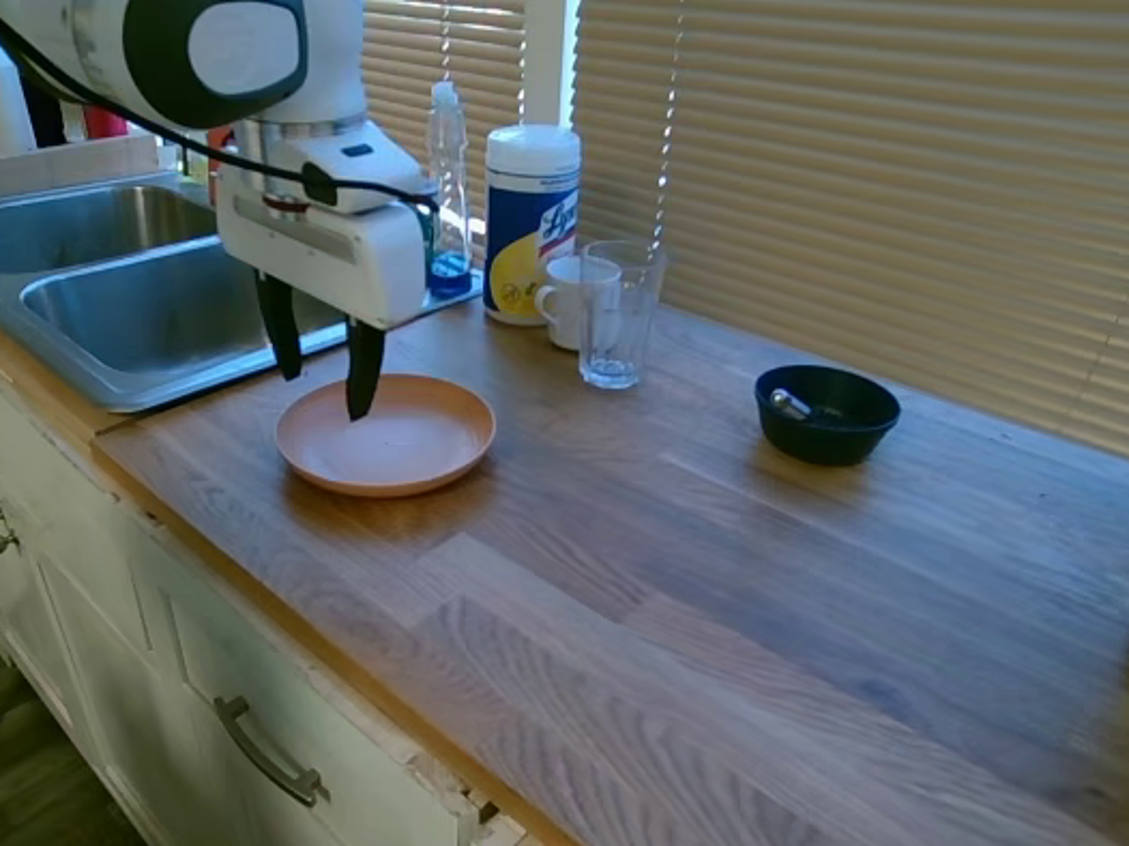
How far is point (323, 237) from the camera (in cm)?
56.9
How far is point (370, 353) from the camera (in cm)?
60.5
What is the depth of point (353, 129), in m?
0.534
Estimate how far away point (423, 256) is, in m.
0.548
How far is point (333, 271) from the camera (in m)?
0.571
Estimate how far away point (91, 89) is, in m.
0.472
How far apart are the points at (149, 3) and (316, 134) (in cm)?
12.9
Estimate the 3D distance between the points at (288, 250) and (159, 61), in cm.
18.7
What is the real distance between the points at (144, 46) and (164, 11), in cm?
1.9
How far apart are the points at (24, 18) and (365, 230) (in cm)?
21.7
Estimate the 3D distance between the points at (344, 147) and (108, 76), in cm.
14.0
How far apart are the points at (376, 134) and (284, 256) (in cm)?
11.3
